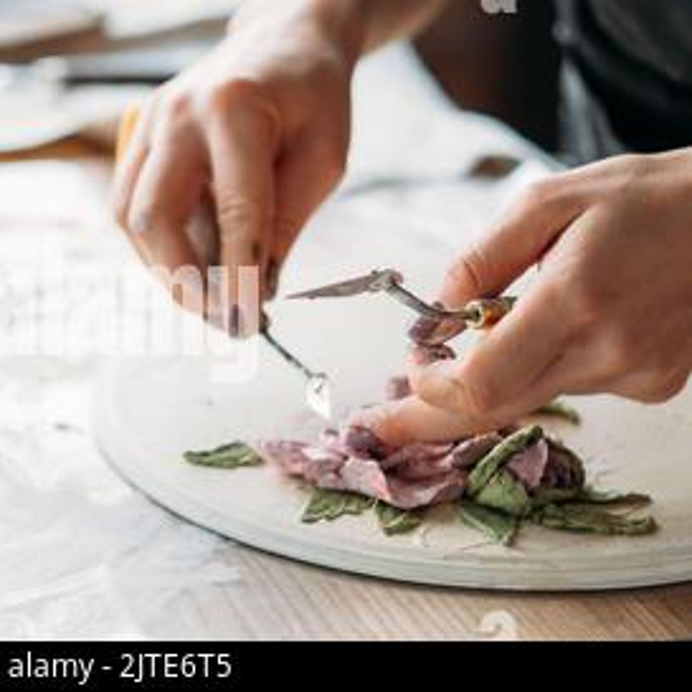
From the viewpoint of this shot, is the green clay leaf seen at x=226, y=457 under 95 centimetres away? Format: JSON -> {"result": true}
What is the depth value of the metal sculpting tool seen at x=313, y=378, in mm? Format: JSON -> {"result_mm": 731}
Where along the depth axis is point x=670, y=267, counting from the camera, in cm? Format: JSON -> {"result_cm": 63.5}
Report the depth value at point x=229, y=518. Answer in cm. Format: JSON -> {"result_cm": 68.5}
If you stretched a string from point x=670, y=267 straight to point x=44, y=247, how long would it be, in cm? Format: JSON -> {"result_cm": 34.5}
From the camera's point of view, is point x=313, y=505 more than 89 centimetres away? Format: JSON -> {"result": false}
